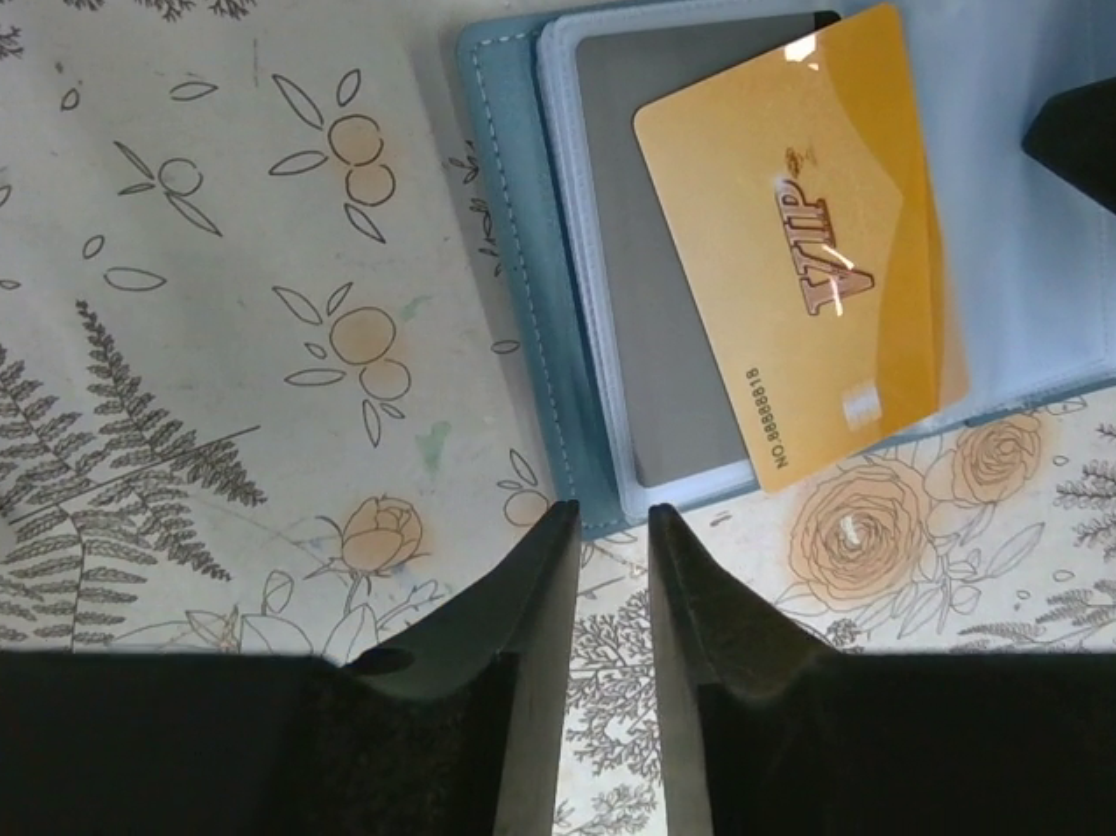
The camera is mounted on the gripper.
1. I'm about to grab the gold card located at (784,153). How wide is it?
Maybe 5.3 cm.
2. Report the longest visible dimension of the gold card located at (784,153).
I make the gold card located at (784,153) about 8.3 cm.
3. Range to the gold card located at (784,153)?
Close to 14.2 cm.
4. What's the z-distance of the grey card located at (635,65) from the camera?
The depth is 13.3 cm.
